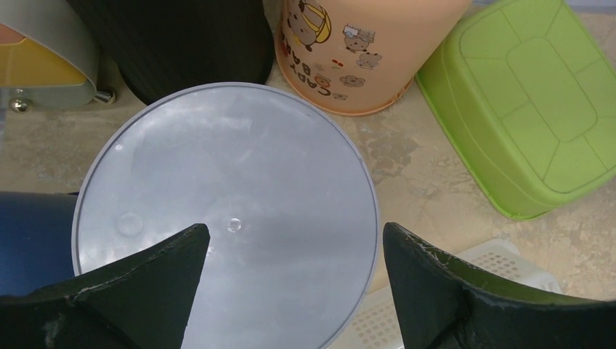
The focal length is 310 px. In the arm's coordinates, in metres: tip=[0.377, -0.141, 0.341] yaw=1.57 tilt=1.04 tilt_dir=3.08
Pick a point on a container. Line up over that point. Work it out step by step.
Container: at (232, 159)
Spot straight below the gripper: (290, 231)
Offset right in the image ≈ -0.039 m
Offset up in the image ≈ 0.046 m
Image right, in the arm's axes = (cos(yaw), sin(yaw)) = (cos(1.57), sin(1.57)) = (0.001, 1.000)
Image up, in the arm's axes = (-sin(yaw), cos(yaw)) = (-1.000, 0.001)
Move = offset right · image right + offset up · image up = -0.039 · (0.001, 1.000) + 0.046 · (-1.000, 0.001) = (-0.046, -0.039) m
New position = tip + move = (0.377, -0.141) + (-0.046, -0.039) = (0.331, -0.180) m
Distance to move = √((-0.046)² + (-0.039)²) = 0.060 m
Lined up before the move (within 0.02 m)? 0.060 ≥ 0.02, so no
